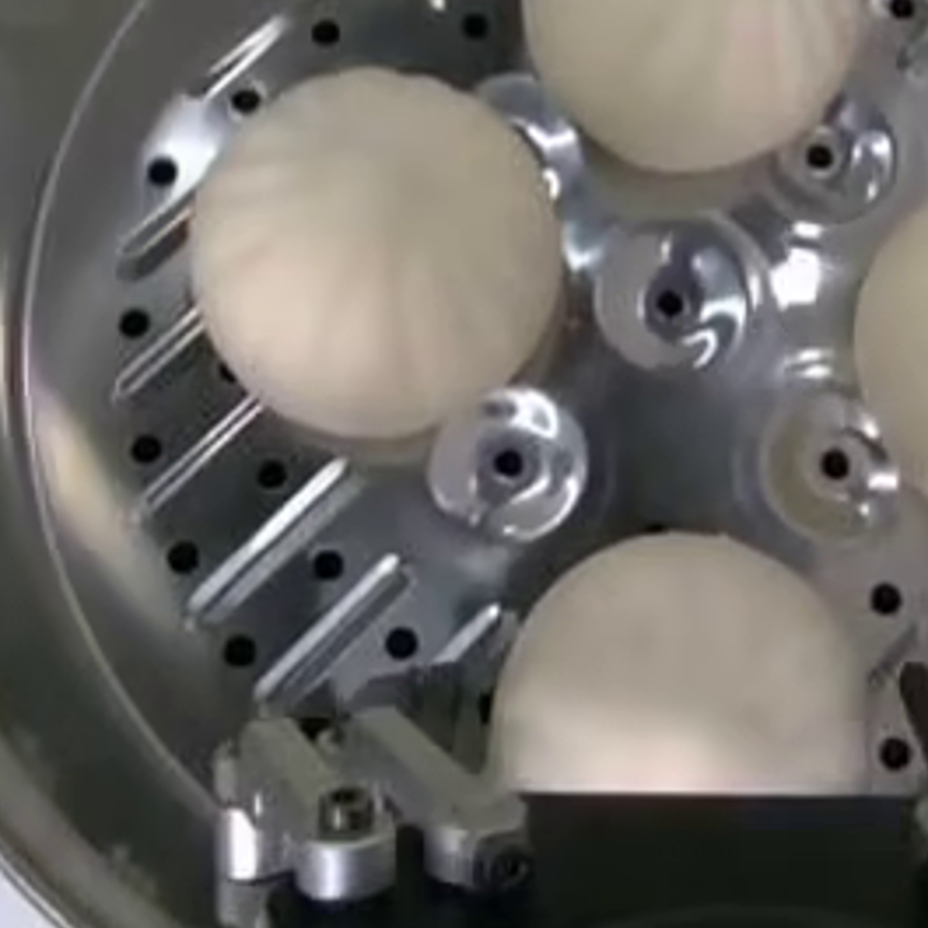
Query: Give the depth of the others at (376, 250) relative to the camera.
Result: Around 21.0 cm.
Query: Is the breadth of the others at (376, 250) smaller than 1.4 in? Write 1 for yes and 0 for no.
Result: 0
